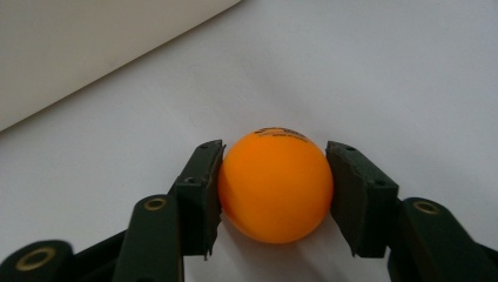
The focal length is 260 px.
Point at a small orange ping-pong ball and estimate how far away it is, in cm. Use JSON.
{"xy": [276, 183], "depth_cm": 7.2}
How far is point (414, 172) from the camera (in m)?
0.11
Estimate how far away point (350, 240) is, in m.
0.07
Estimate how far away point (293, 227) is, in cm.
7.3
